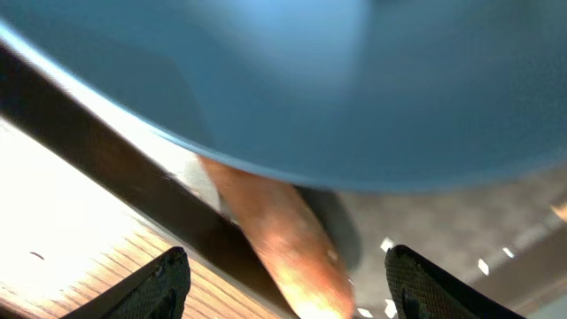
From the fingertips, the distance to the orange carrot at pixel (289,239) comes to 0.8 cm.
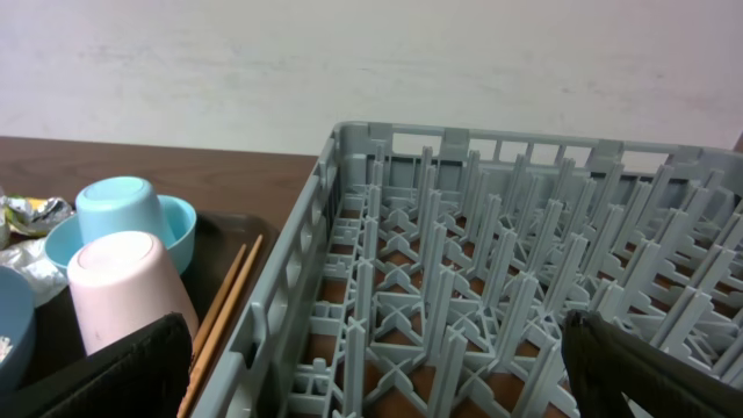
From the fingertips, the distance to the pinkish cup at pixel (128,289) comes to 20.6 cm.
